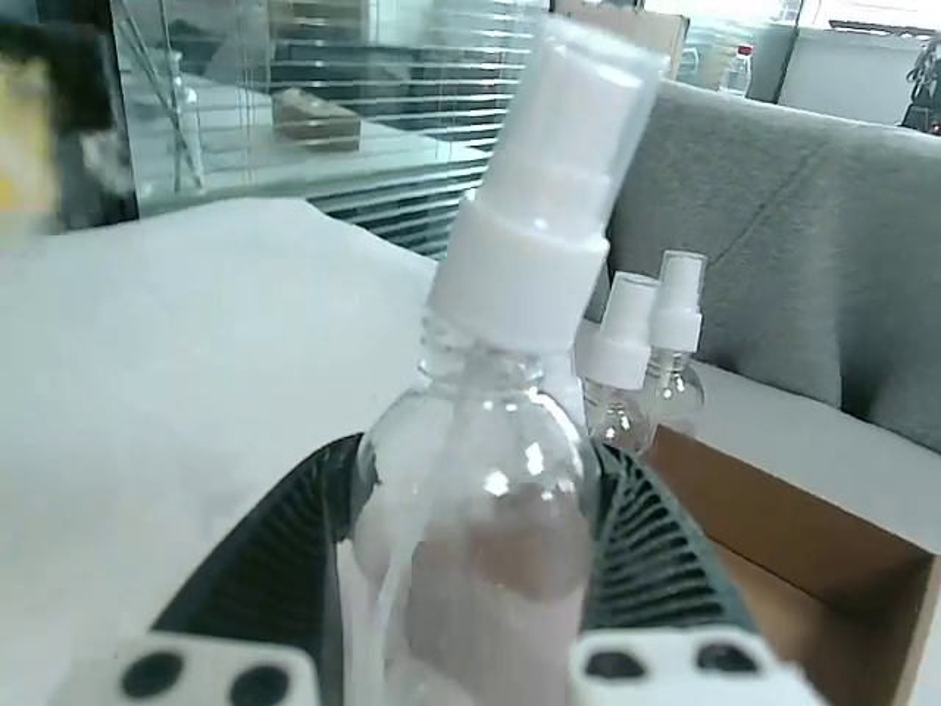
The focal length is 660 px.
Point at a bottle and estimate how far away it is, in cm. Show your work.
Position in the image: (615, 361)
Opposite edges: (583, 363), (647, 364)
Span in the image = √((647 − 583)² + (364 − 363)²) = 64 px
True span ≈ 2.7 cm
Distance = focal length × true span ÷ span in the image = 660 × 2.7 ÷ 64 = 27.8 cm
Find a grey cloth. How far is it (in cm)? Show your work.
Position in the image: (812, 212)
Opposite edges: (766, 382), (819, 117)
Span in the image = √((819 − 766)² + (382 − 117)²) = 270 px
True span ≈ 19.8 cm
Distance = focal length × true span ÷ span in the image = 660 × 19.8 ÷ 270 = 48.4 cm
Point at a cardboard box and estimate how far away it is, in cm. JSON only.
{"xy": [841, 594], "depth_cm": 32.0}
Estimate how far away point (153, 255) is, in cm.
61.5
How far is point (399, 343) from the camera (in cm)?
51.6
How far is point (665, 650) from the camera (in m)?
0.074
